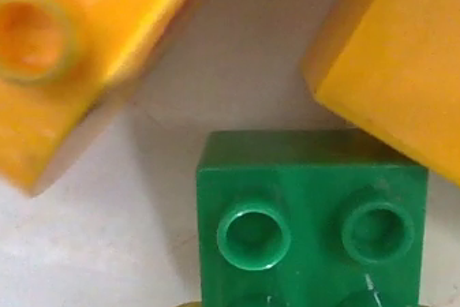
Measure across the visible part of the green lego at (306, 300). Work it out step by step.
Actual size ≈ 3.1 cm
Edges: (204, 300), (417, 300)
Size in the image = 417 − 204 = 213 px
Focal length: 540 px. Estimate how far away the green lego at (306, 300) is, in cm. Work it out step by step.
Distance = focal length × actual size ÷ size in the image = 540 × 3.1 ÷ 213 = 7.9 cm
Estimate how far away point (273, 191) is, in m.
0.07
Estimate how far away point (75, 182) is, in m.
0.10
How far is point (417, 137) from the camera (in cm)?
6.6
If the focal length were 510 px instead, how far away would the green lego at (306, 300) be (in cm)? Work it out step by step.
Distance = focal length × actual size ÷ size in the image = 510 × 3.1 ÷ 213 = 7.4 cm
